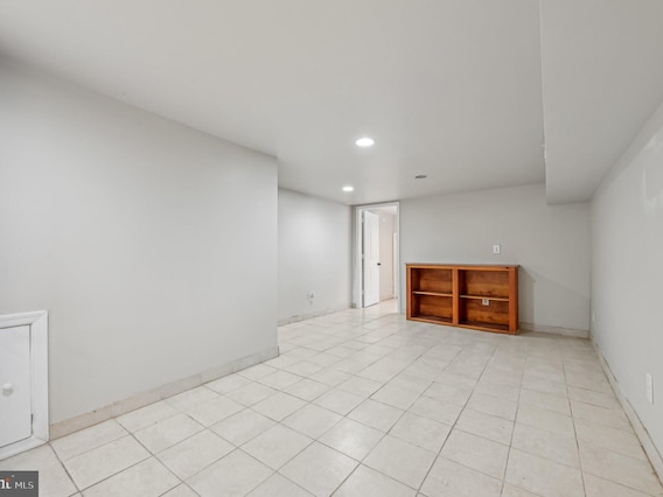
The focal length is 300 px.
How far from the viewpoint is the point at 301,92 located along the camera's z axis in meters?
2.14

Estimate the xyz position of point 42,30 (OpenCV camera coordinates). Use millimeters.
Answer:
(-1507, -1136, 1572)

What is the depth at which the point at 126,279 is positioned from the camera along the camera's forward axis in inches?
90.9

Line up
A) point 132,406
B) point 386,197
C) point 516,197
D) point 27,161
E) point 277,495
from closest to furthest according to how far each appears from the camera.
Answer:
point 277,495
point 27,161
point 132,406
point 516,197
point 386,197

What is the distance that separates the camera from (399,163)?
3767mm

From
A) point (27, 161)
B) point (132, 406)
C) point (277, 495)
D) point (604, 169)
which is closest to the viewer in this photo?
point (277, 495)

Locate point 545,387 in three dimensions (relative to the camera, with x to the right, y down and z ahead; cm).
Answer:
(193, 126, 272)

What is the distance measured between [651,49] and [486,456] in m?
2.12

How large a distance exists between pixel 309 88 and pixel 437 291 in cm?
445

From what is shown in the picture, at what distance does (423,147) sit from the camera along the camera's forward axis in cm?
321

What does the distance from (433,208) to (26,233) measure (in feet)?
18.0

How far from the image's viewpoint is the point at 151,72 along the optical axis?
1.93m

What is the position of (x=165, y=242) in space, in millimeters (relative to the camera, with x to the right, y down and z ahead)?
(-1405, -55, 2545)

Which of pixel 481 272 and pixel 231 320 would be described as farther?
pixel 481 272

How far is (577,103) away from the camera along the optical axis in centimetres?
161

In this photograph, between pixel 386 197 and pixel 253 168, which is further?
pixel 386 197

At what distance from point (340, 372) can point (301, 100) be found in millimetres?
2525

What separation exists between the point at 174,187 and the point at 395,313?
15.9ft

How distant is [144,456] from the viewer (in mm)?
1802

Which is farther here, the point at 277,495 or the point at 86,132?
the point at 86,132

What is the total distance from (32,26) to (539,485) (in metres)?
3.52

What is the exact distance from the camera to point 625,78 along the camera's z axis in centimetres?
138

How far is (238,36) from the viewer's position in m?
1.59
